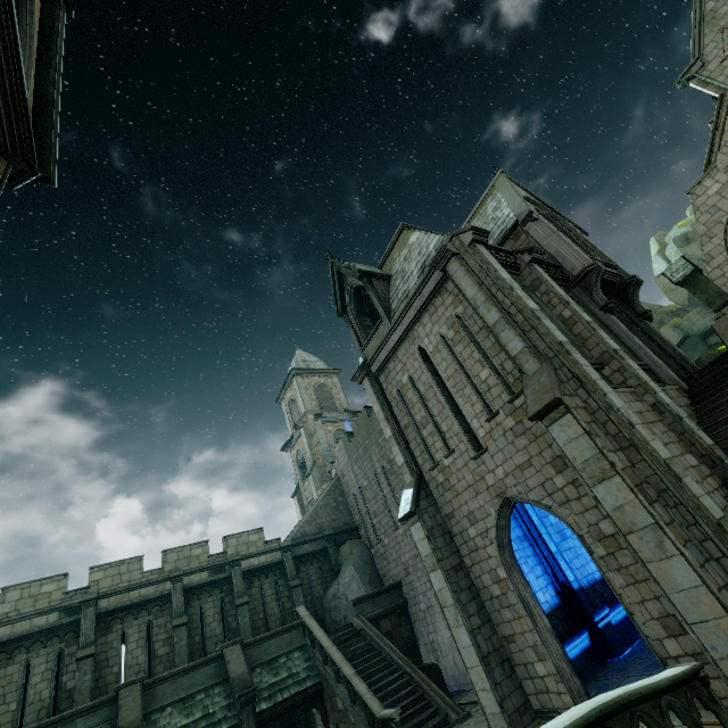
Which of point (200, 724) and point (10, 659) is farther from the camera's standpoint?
point (10, 659)

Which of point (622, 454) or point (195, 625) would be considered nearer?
point (622, 454)

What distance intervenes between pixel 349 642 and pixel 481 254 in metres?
17.1

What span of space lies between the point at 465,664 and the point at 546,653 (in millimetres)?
2414

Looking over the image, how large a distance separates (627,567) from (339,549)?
17453 millimetres

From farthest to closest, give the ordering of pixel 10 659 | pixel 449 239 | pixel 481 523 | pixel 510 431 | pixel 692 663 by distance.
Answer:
pixel 10 659 > pixel 449 239 > pixel 481 523 > pixel 510 431 > pixel 692 663

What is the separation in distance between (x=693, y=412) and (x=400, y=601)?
51.7ft

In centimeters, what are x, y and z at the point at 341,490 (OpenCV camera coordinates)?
(-156, 893, 2564)

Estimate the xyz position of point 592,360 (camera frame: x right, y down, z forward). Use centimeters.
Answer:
(708, -12, 1130)

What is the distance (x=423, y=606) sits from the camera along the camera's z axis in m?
18.1

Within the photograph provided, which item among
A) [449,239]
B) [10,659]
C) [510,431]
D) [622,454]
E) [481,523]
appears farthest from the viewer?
[10,659]

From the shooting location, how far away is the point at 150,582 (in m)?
17.6

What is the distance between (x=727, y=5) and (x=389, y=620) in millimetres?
35399

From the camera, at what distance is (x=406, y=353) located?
49.0ft

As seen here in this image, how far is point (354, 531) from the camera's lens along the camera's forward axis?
23859 mm

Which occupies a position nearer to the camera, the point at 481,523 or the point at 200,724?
the point at 481,523

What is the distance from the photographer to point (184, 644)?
16.5m

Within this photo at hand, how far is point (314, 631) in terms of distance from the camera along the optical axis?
603 inches

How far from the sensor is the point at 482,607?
37.5ft

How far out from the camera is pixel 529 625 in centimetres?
1024

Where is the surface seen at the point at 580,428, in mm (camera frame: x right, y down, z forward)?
(4865, 1443, 8172)

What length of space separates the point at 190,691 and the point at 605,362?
19.0m

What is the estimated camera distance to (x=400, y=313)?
1476 cm
